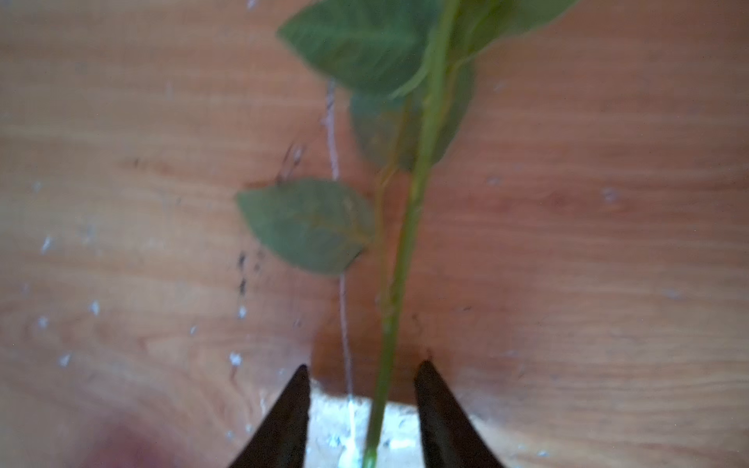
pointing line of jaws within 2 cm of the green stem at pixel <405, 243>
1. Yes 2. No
2. No
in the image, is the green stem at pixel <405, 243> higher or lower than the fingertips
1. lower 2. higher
2. higher
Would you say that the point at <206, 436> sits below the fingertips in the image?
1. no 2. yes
2. yes
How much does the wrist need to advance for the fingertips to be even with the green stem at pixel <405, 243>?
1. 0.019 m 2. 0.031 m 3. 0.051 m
1. 0.019 m
